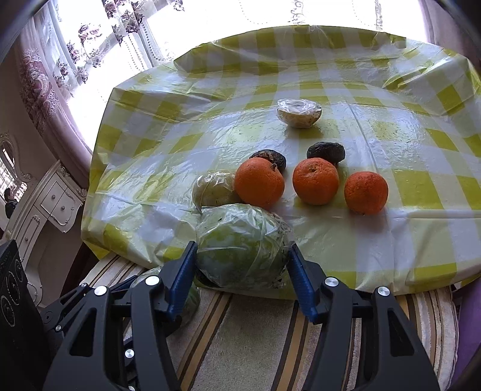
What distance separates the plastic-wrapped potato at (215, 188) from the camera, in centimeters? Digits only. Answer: 17.1
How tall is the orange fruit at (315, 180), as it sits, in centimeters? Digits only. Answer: 3.3
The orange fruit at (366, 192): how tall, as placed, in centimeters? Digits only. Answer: 3.5
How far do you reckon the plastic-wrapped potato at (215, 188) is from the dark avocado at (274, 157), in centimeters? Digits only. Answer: 6.9
